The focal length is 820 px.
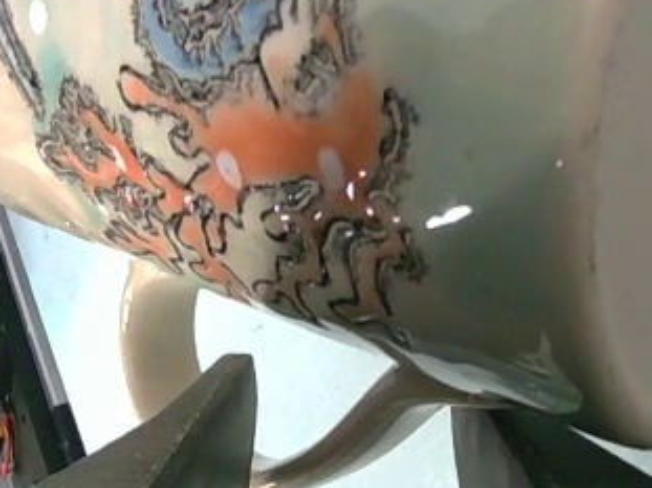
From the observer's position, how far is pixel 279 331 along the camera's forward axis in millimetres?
232

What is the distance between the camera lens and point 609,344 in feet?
0.226

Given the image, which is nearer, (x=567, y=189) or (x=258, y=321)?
(x=567, y=189)

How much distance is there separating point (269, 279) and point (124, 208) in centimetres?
2.7

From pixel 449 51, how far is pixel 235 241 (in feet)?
0.132

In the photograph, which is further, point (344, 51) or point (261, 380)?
point (261, 380)

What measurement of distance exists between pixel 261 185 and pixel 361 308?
17 mm

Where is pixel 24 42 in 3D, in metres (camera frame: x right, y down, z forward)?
(-0.040, -0.026, 0.110)

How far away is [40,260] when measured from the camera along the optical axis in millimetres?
408

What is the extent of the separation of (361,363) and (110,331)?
0.172m

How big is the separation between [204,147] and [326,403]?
137 millimetres

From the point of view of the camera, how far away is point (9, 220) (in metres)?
0.444

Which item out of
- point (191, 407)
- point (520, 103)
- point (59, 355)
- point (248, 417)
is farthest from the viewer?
point (59, 355)

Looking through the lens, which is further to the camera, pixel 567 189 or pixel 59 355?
pixel 59 355

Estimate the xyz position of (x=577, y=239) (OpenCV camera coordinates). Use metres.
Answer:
(0.020, 0.000, 0.063)

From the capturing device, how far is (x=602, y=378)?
71 mm

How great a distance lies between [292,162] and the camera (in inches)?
3.18

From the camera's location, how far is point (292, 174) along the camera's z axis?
8.2 centimetres

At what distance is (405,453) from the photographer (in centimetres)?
19.1

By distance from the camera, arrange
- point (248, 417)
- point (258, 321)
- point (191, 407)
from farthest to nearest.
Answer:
point (258, 321) > point (248, 417) > point (191, 407)

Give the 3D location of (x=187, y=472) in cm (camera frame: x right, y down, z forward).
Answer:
(-1.6, 2.6, 9.2)

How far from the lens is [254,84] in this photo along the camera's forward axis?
0.260ft

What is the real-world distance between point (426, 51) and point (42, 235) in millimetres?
368
